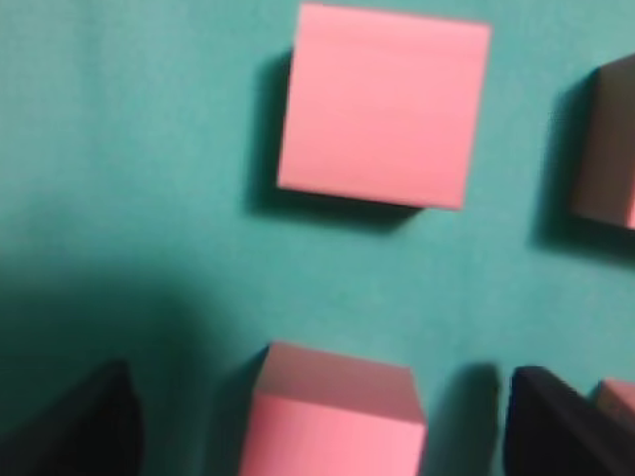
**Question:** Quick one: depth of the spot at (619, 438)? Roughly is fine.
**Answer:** 9 cm.

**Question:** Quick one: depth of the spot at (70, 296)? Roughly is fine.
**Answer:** 14 cm.

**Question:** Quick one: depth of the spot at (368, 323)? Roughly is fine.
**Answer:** 14 cm.

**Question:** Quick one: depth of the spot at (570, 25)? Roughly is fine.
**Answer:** 13 cm.

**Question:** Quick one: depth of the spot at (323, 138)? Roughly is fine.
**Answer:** 11 cm.

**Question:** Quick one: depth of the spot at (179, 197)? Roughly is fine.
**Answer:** 14 cm.

